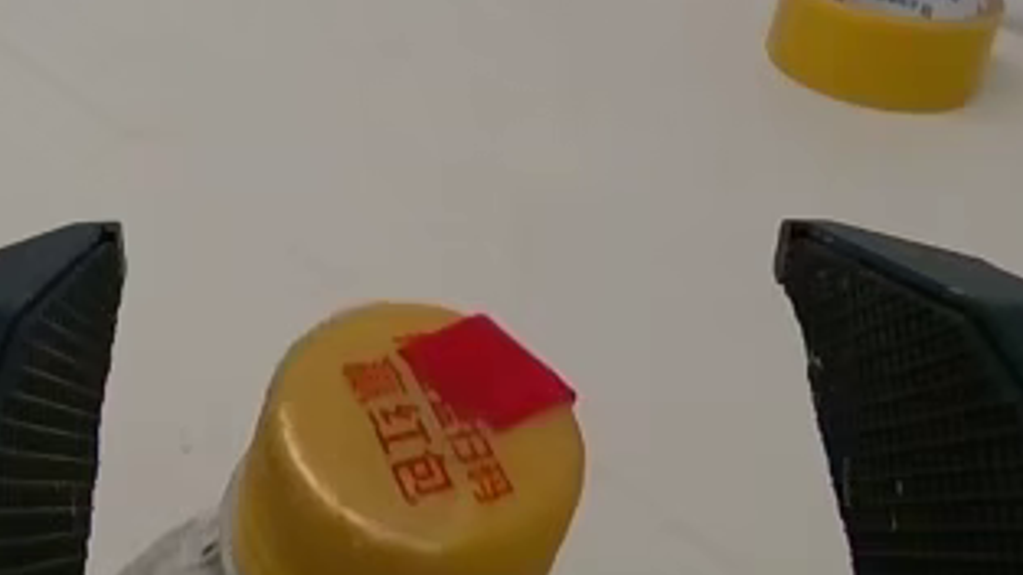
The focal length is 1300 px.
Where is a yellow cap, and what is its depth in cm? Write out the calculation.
Location: (397, 530)
Edges: (253, 442), (555, 551)
Apparent size = √((555 − 253)² + (551 − 442)²) = 321 px
Real size ≈ 2.6 cm
Depth = focal length × real size ÷ apparent size = 1300 × 2.6 ÷ 321 = 10.5 cm
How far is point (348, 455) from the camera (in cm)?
10.5
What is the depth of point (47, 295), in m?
0.085
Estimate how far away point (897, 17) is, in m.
0.554
